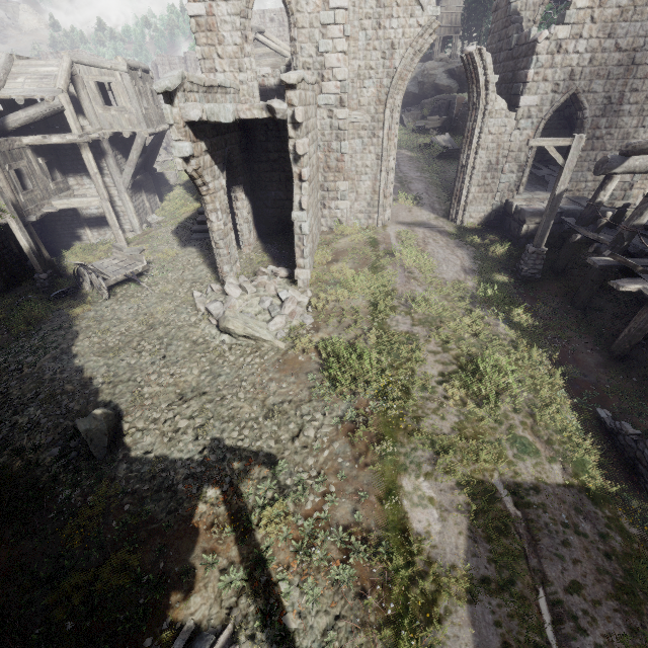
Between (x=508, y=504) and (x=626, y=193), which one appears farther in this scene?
(x=626, y=193)

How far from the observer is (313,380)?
909 centimetres

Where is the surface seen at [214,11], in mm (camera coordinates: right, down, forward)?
(-4124, -11727, 12164)

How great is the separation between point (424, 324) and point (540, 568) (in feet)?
21.5

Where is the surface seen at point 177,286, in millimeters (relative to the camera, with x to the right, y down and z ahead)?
(-6177, -1603, 13680)

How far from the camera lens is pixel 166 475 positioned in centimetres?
726

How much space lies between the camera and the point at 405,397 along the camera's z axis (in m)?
8.26

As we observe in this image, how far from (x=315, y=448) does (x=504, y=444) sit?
4319 millimetres

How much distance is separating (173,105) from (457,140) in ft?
86.6

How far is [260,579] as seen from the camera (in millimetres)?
5703

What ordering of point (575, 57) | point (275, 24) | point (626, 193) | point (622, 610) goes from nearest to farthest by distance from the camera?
point (622, 610), point (575, 57), point (626, 193), point (275, 24)

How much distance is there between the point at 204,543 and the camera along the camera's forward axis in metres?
6.20

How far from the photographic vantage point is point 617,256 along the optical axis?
8.62 meters

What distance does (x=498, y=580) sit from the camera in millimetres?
5457

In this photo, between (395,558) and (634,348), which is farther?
(634,348)

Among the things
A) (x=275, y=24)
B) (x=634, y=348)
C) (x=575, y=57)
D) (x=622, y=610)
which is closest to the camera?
(x=622, y=610)

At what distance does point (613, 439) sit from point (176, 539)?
31.8ft

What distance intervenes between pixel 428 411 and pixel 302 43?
1412 cm

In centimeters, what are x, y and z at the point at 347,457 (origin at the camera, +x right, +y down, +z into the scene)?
(54, 304, 740)

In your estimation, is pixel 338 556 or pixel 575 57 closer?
pixel 338 556

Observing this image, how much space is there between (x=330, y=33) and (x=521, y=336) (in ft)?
42.2

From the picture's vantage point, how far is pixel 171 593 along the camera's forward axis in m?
5.63

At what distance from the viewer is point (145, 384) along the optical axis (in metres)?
9.42
